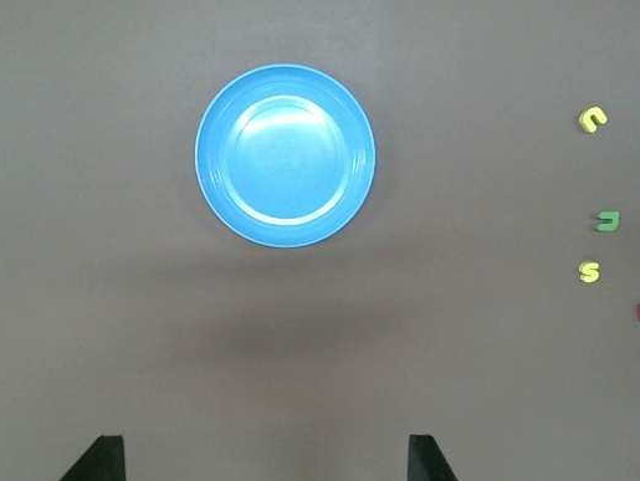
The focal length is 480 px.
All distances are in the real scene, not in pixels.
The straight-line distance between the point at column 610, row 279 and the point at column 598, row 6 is 311mm.
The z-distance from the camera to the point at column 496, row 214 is 580mm.
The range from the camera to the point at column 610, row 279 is 602mm.
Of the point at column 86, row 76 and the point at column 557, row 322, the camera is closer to the point at column 86, row 76.
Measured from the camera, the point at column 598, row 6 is 546mm away.
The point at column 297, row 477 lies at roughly 622mm from the camera.
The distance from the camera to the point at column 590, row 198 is 584mm.
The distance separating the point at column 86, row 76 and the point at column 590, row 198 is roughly 594mm.
